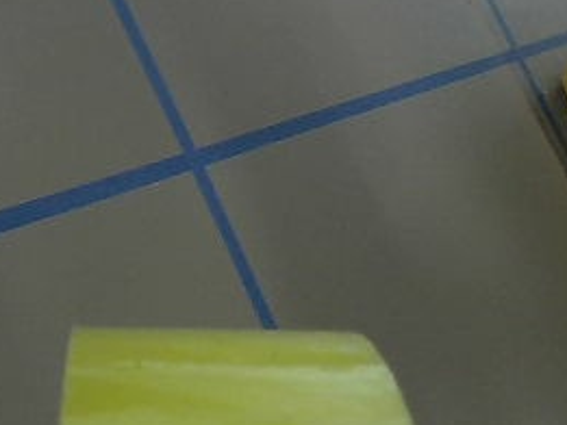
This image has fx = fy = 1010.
Quick one: depth of the surface at 307,48?
About 0.646 m
What is the true 3D distance from the surface at 179,183 to the surface at 455,96?
About 0.293 m
I need to know which is nearer the camera, the surface at 179,183 or the surface at 33,235.
The surface at 33,235
please estimate depth for the surface at 455,96
About 0.751 m
need distance the surface at 498,220 to the surface at 313,313
About 0.216 m
How far apart, point to point, are the surface at 448,48 and the surface at 307,48?
About 0.163 m
please estimate depth for the surface at 448,48
About 0.767 m
